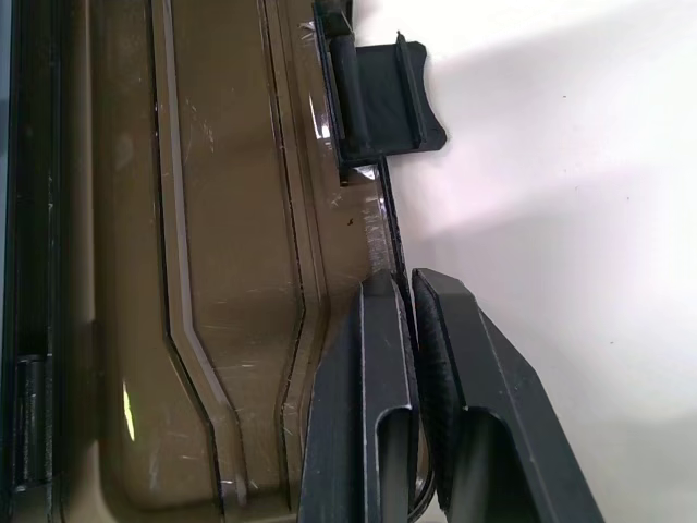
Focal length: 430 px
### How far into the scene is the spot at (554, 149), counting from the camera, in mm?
118

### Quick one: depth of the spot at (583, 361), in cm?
10.2

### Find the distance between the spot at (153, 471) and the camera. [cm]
9.0

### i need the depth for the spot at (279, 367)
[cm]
9.5

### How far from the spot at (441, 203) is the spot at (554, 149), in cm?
3.5

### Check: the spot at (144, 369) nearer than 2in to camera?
No.

